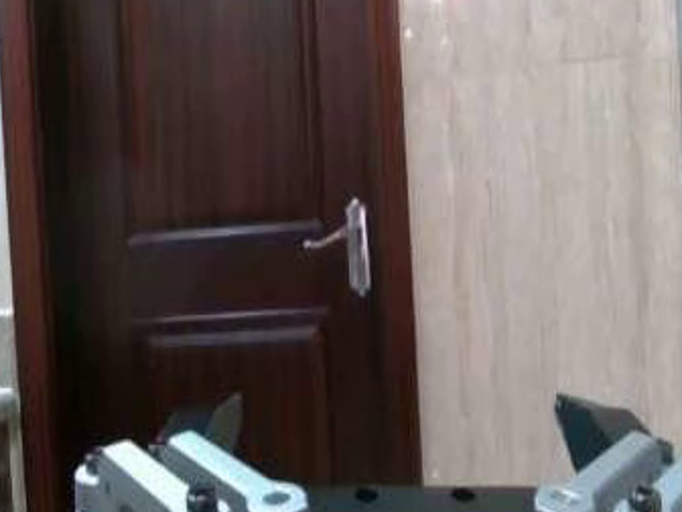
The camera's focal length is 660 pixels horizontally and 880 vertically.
**Question:** Distance from camera: which is greater, the surface at (5, 429) or the surface at (660, 250)? Reply in plain English.
**Answer:** Of the surface at (5, 429) and the surface at (660, 250), the one sitting further away is the surface at (5, 429).

**Question:** Which sits in front relative to the camera, the surface at (605, 7) or the surface at (305, 230)? Reply in plain English.
**Answer:** Depth-wise, of the surface at (605, 7) and the surface at (305, 230), the nearer is the surface at (605, 7).

**Question:** How far away does the surface at (323, 45) sit from the point where this was shot? In feet, please. Reply in plain English.
**Answer:** In this image, the depth of the surface at (323, 45) is roughly 4.6 ft.

**Question:** What's the spatial distance between the surface at (5, 429) and the surface at (532, 173)? In feet, please. Reply in plain English.
**Answer:** Taking depth into account, the surface at (5, 429) and the surface at (532, 173) are 3.8 ft apart.

**Question:** Report the depth value at the surface at (654, 41). In feet, please. Reply in plain English.
**Answer:** The depth of the surface at (654, 41) is 3.9 ft.

**Question:** Where along the depth axis is the surface at (532, 173), counting from the camera? In feet, please. Reply in plain English.
**Answer:** The distance between the camera and the surface at (532, 173) comes out to 4.1 ft.

